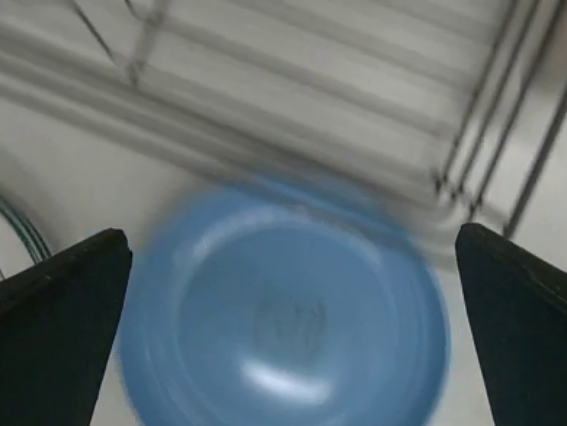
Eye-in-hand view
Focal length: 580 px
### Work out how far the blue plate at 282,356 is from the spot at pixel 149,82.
0.188 meters.

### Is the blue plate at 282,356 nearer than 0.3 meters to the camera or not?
No.

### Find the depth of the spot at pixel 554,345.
0.090 meters.

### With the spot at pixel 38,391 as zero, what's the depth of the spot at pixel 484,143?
0.231 meters.

